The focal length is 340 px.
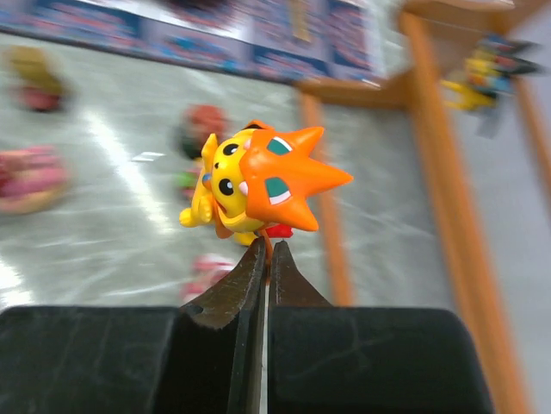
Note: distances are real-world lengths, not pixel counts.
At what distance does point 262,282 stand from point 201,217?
0.053 meters

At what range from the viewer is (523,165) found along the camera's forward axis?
49.5 cm

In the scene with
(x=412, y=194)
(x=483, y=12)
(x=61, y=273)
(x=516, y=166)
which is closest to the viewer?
(x=61, y=273)

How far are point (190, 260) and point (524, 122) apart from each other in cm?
35.1

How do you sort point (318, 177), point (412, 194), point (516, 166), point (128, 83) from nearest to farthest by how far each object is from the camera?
1. point (318, 177)
2. point (128, 83)
3. point (412, 194)
4. point (516, 166)

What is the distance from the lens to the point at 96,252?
30.4cm

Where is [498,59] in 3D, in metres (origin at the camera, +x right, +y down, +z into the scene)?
(0.160, -0.108, 0.249)

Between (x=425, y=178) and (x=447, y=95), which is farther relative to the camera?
(x=425, y=178)

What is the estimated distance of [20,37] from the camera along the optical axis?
0.330m

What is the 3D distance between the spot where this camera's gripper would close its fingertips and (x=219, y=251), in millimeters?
204

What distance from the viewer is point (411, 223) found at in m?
0.438

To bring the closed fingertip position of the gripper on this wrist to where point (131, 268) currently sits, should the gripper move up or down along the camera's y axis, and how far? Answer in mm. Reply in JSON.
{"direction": "down", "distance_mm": 40}

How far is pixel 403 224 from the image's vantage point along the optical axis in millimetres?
433

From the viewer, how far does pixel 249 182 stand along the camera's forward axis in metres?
0.115

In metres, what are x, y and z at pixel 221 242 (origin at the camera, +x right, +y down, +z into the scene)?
(-0.062, 0.038, 0.346)

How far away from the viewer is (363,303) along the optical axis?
383 mm

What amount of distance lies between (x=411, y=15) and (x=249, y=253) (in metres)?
0.286

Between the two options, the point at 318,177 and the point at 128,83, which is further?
the point at 128,83

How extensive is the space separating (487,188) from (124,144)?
1.649 feet

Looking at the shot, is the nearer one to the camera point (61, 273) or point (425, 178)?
point (61, 273)

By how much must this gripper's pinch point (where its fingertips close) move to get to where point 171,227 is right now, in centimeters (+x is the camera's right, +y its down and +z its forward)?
(-10.3, 0.3, 18.3)

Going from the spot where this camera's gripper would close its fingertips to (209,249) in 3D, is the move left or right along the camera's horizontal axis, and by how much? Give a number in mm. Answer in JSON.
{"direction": "left", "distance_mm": 67}

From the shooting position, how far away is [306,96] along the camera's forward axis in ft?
1.328

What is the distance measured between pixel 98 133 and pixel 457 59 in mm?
377

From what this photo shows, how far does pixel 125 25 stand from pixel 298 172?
1.183 ft

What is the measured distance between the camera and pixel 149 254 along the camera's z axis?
1.046 ft

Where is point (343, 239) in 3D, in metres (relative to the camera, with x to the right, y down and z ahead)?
(0.071, 0.040, 0.396)
